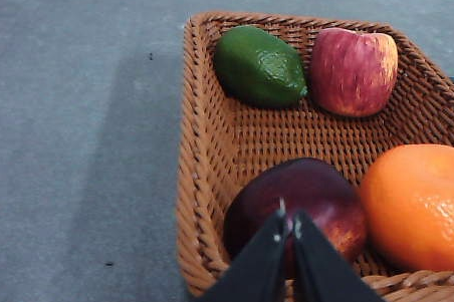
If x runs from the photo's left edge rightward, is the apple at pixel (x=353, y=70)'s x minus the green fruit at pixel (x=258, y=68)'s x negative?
no

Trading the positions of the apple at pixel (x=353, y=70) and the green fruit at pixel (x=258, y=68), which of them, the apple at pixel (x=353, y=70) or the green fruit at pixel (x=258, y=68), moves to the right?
the green fruit

